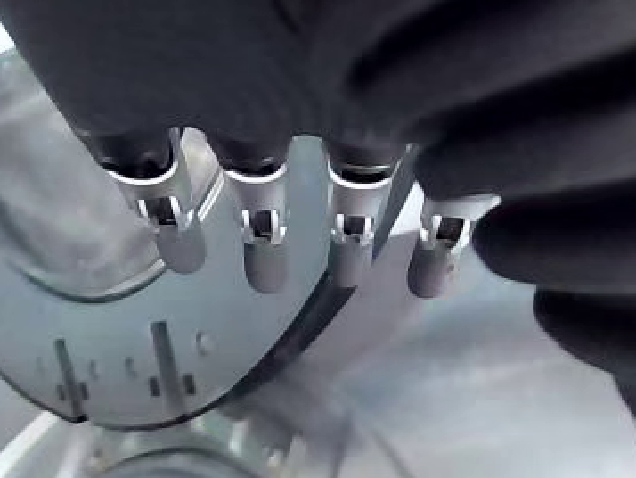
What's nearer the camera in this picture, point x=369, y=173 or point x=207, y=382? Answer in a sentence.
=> It's point x=369, y=173.
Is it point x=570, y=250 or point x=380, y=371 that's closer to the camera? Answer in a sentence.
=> I'd say point x=570, y=250.
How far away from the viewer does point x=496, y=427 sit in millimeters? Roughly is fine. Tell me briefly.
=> Close to 198 mm.
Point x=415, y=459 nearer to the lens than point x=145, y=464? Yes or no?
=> yes
